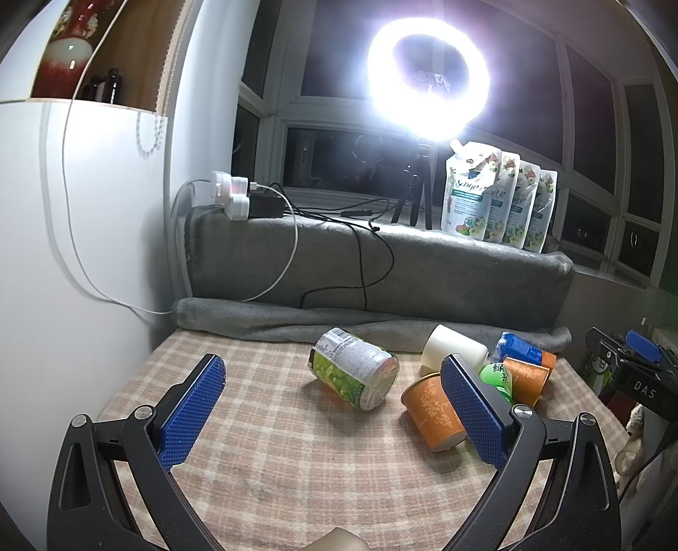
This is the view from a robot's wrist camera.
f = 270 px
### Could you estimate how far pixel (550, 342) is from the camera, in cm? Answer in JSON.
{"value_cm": 42.4}

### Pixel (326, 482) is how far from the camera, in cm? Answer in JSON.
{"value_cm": 21.2}

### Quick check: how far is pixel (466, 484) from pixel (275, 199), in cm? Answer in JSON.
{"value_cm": 50.2}

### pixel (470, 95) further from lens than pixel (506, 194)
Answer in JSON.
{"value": false}

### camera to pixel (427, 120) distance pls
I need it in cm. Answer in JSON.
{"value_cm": 44.4}

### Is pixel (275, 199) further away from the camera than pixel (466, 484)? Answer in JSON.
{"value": true}

